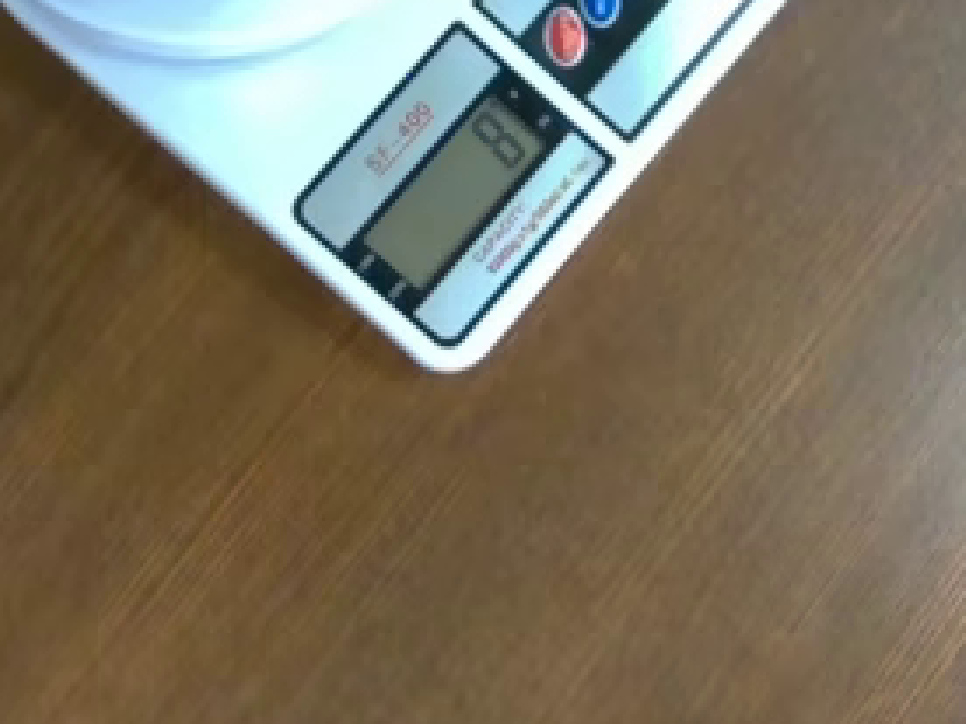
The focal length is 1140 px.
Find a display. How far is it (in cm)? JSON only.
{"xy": [470, 176], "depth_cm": 29.7}
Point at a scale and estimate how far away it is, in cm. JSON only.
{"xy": [421, 85], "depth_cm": 29.6}
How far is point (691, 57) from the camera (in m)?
0.305
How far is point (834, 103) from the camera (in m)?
0.321
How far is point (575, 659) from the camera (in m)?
0.300
